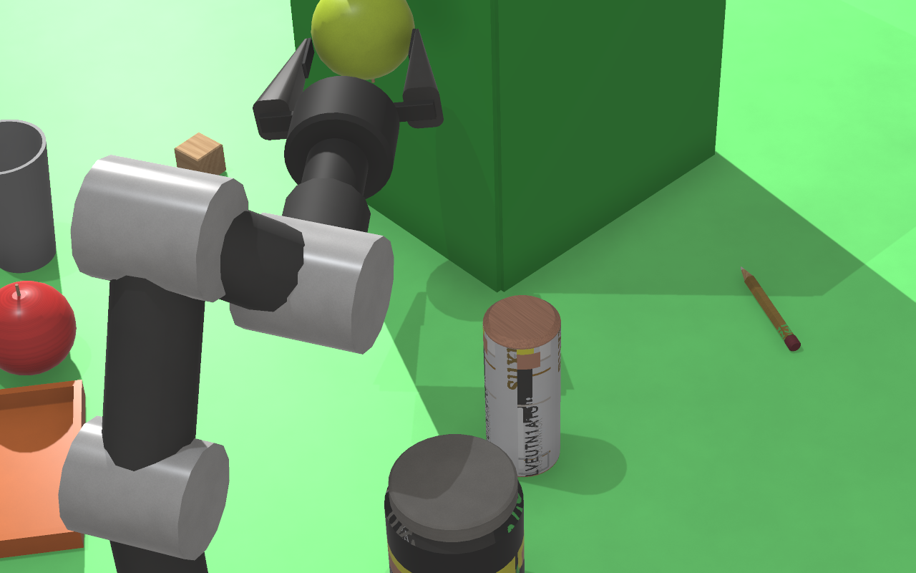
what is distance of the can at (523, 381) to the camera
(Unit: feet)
4.2

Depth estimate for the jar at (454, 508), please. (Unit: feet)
3.8

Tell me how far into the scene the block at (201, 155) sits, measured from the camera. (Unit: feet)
5.2

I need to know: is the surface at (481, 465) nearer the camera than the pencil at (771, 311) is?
Yes

